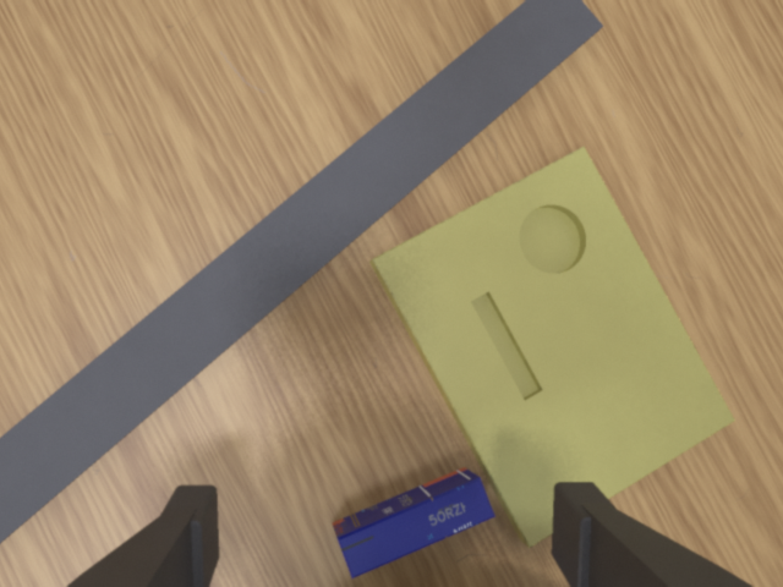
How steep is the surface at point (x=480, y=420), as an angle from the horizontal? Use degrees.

~0°

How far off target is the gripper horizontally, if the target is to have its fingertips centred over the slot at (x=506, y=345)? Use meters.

~0.069 m

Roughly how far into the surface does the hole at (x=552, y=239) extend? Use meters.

~0.005 m

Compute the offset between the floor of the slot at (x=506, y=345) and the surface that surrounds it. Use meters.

~0.004 m

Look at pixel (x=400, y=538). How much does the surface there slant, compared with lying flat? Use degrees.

~0°

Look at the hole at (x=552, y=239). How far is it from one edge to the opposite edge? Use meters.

~0.025 m

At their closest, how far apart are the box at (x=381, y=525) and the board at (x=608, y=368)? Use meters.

~0.005 m

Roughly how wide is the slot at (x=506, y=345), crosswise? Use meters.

~0.008 m

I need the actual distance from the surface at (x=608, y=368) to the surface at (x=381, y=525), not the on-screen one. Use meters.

~0.098 m

